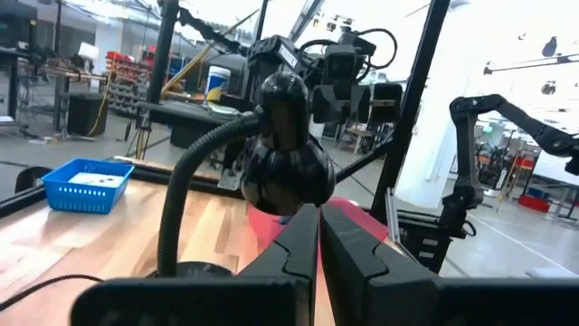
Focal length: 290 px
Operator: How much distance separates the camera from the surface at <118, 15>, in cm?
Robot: Estimated at 372.8 cm.
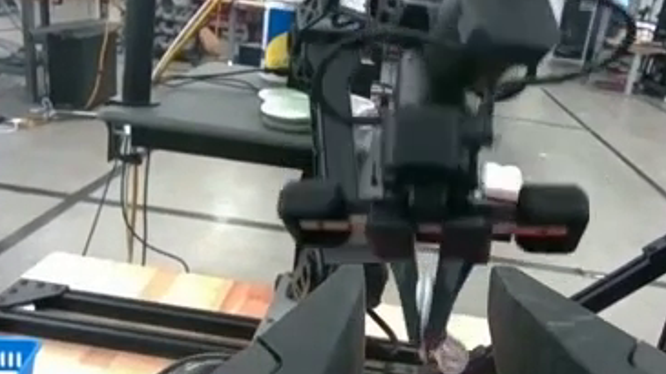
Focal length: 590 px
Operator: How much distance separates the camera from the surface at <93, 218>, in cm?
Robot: Estimated at 277.0 cm.
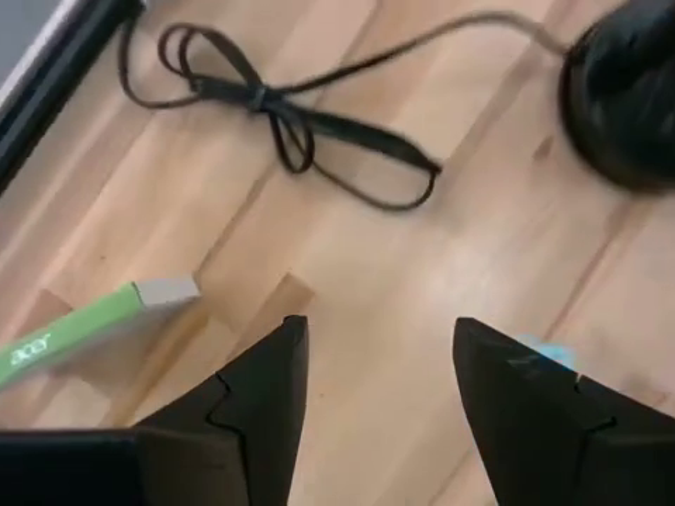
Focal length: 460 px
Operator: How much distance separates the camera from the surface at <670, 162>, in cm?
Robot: Estimated at 26.3 cm.
